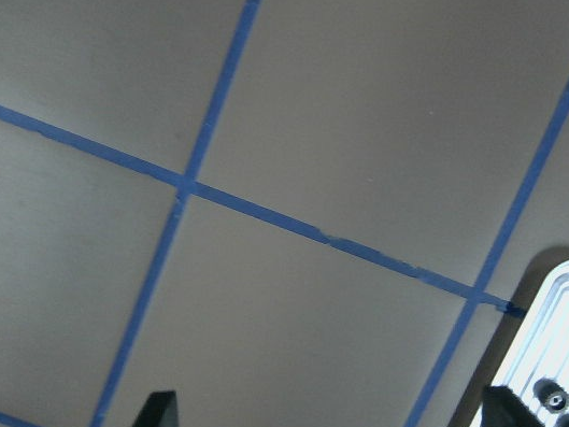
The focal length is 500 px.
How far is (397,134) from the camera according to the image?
14.52 inches

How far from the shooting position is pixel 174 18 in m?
0.36

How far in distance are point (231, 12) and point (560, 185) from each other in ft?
0.90

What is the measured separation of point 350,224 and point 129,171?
0.17m

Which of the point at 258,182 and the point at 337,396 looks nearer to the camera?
the point at 258,182

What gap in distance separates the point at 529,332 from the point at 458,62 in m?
0.22

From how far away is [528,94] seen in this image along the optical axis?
36.2 cm

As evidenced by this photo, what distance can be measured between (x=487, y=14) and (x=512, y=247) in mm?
172

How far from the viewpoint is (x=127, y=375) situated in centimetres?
40.8

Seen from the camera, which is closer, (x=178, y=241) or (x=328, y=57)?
(x=328, y=57)

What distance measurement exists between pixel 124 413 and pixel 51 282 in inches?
4.89

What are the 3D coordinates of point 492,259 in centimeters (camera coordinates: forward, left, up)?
(38.4, -16.0, -3.6)

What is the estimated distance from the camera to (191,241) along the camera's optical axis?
387mm

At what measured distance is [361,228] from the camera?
0.38 m

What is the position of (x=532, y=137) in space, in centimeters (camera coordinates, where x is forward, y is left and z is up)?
(36.7, -18.3, 5.6)

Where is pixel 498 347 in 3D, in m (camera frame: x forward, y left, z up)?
(0.396, -0.171, -0.107)

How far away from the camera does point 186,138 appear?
1.223 feet

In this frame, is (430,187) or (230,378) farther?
(230,378)

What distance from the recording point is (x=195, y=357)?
404 mm

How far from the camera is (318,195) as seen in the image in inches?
14.88

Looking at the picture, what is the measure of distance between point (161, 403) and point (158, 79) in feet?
0.92
